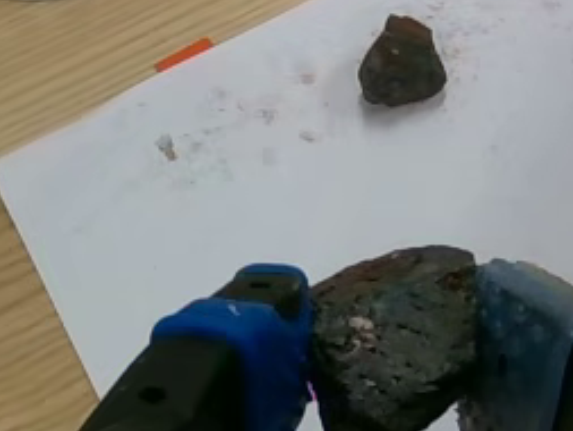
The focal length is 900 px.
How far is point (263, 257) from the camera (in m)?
0.25
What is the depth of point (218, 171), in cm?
26.5
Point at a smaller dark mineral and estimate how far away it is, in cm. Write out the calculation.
Pixel: (402, 73)
Edges: (404, 17), (404, 103)
Apparent size = 103 - 17 = 86 px
Actual size ≈ 2.5 cm
Depth = focal length · actual size / apparent size = 900 · 2.5 / 86 = 26.2 cm
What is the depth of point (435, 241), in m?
0.25
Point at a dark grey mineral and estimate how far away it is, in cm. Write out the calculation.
Pixel: (392, 348)
Edges: (313, 356), (474, 356)
Apparent size = 474 - 313 = 161 px
Actual size ≈ 2.4 cm
Depth = focal length · actual size / apparent size = 900 · 2.4 / 161 = 13.4 cm
